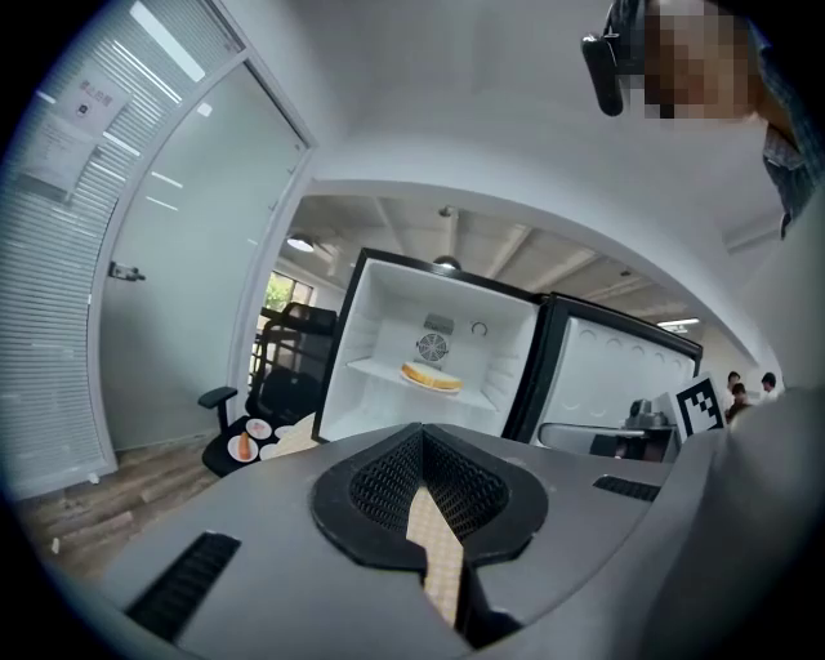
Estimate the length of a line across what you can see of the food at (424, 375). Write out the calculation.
Actual size ≈ 14.6 cm
Edges: (401, 366), (459, 389)
Size in pixels = √((459 - 401)² + (389 - 366)²) = 62 px
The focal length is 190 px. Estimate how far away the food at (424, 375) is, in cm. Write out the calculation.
Distance = focal length · actual size / size in pixels = 190 · 14.6 / 62 = 44.7 cm
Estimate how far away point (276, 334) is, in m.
1.012
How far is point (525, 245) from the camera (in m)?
2.872
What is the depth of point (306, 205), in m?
2.832
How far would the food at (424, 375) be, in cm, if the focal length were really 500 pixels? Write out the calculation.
Distance = focal length · actual size / size in pixels = 500 · 14.6 / 62 = 117.7 cm
